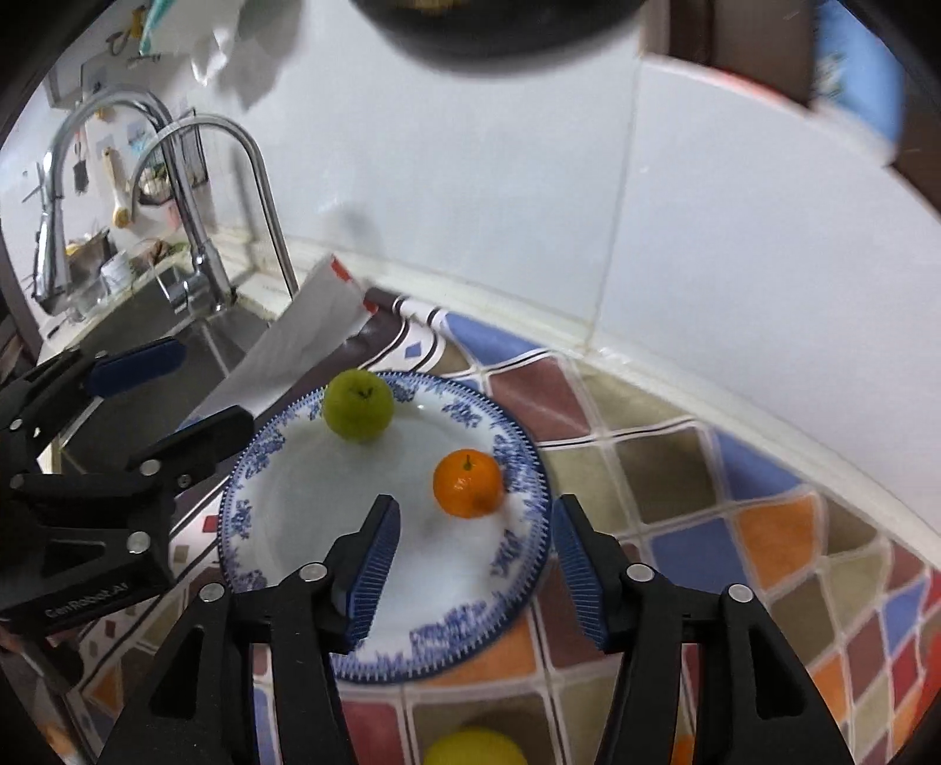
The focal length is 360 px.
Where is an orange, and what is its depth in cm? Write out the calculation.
Position in the image: (469, 484)
Edge pixels: (433, 486), (503, 481)
Size in the image = sqrt((503 - 433)^2 + (486 - 481)^2) = 70 px
True size ≈ 4.0 cm
Distance = focal length * true size / size in the image = 360 * 4.0 / 70 = 20.6 cm
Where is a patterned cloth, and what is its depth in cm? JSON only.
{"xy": [736, 530], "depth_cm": 19.6}
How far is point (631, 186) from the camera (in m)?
0.162
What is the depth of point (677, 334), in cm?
20.6
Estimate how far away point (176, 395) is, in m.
0.319
